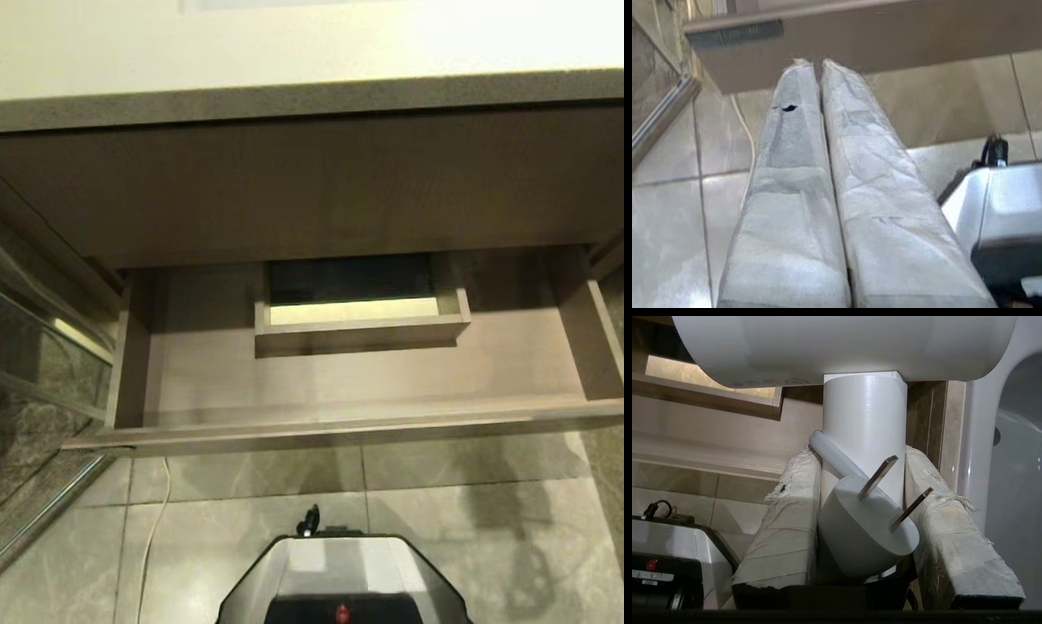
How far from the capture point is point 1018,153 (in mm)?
959

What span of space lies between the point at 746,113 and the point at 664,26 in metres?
0.210

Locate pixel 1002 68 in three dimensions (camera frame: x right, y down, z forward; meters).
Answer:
(0.283, -0.150, 0.989)

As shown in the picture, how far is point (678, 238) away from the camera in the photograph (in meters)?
0.881

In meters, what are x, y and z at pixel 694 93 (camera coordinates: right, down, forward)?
(-0.262, -0.106, 0.935)

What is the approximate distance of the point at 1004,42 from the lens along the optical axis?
737mm

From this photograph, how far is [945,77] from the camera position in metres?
0.982

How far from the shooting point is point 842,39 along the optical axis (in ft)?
1.968

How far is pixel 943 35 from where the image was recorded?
2.168 feet

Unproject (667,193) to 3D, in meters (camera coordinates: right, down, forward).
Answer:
(-0.294, 0.070, 0.893)

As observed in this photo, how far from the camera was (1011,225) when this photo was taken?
0.702 meters

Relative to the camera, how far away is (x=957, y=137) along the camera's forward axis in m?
0.967

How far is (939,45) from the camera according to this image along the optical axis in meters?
0.696
